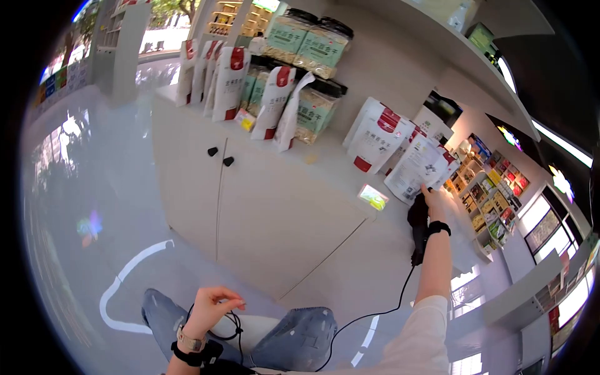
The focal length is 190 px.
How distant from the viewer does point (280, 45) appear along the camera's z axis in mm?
445

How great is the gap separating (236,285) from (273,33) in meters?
1.146

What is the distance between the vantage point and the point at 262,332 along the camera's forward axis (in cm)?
53.6

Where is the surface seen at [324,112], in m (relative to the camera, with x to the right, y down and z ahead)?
(0.027, -0.213, 0.484)

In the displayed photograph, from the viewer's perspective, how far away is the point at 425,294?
29.2cm

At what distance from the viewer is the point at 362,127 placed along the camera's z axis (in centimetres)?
54.2

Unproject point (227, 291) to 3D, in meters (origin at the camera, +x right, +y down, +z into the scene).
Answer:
(-0.146, 0.167, 0.268)

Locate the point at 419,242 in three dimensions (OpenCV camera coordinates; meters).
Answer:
(0.266, 0.127, 0.422)

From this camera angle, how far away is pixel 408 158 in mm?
521

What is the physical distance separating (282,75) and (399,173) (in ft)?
1.408

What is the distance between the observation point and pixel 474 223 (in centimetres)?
286.8

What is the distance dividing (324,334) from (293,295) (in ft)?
0.873

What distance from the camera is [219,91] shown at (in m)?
0.375

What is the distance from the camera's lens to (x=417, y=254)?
16.03 inches

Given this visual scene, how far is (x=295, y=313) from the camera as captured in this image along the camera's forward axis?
645mm

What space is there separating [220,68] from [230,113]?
14.3 centimetres
